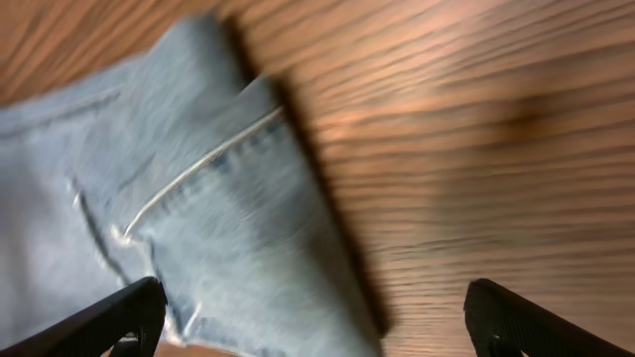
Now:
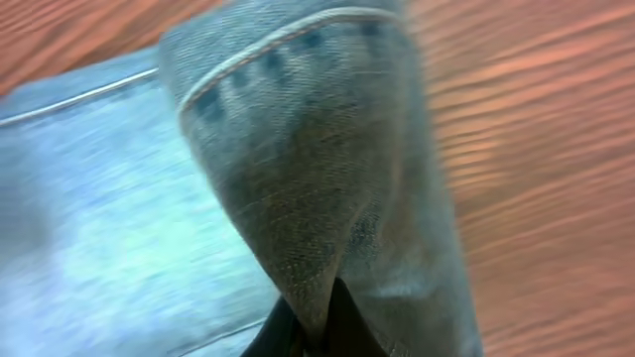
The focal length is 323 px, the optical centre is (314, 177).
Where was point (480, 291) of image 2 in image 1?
[397, 344]
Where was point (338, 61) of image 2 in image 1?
[263, 73]
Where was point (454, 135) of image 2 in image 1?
[380, 176]
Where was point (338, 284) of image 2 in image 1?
on the gripper
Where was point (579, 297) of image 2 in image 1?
out of view
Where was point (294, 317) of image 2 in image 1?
on the gripper
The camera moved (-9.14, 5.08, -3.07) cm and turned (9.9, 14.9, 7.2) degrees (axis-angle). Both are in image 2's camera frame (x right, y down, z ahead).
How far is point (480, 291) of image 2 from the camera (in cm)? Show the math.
Match in image 1: (397, 344)
Lens distortion: small
Without the rotation = (397, 344) rotated by (-9.9, -14.9, -7.2) degrees = (341, 405)
Shift in x = 341 - 480 = -139 px
Pixels from centre = 341 - 314 = 27 px
Depth = (focal length * move right - pixels from centre * move ahead) / shift = (323 * (-9.14) - 27 * (-3.07)) / (-139) = (-2952.22 - (-82.89)) / (-139) = -2869.33 / (-139) = 20.6 cm
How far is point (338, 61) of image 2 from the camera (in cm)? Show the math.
Match in image 1: (263, 73)
Lens distortion: small
Without the rotation = (263, 73) rotated by (-9.9, -14.9, -7.2) degrees = (165, 139)
Shift in x = 165 - 338 = -173 px
Pixels from centre = 165 - 314 = -149 px
Depth = (focal length * move right - pixels from centre * move ahead) / shift = (323 * (-9.14) - (-149) * (-3.07)) / (-173) = (-2952.22 - 457.43) / (-173) = -3409.65 / (-173) = 19.7 cm
